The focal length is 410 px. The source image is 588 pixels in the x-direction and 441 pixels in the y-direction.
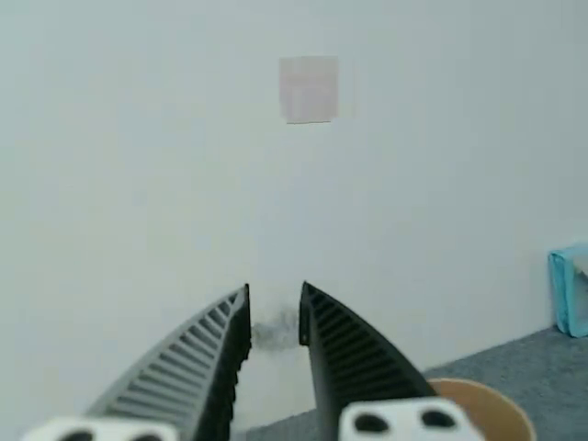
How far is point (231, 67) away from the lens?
0.34 metres

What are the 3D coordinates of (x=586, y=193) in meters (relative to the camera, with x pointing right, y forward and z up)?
(0.317, 0.448, 0.033)

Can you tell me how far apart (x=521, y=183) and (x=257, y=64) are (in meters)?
0.29

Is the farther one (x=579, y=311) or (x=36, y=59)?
(x=579, y=311)

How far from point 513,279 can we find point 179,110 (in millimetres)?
392

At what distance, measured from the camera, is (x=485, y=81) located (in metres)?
0.38

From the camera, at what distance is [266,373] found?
43.5cm

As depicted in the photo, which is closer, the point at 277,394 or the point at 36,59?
the point at 36,59

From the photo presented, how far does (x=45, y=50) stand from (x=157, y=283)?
0.678 feet

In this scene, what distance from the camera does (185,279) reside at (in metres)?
0.38

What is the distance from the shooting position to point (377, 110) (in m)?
0.38

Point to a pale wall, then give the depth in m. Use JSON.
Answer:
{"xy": [139, 165], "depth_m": 0.348}

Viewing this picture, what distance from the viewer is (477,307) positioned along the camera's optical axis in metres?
0.47

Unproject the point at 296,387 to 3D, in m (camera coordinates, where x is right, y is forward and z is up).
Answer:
(0.003, 0.447, -0.176)

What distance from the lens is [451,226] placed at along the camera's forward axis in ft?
1.40

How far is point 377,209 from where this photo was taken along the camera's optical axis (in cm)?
40.2

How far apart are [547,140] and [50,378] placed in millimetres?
533
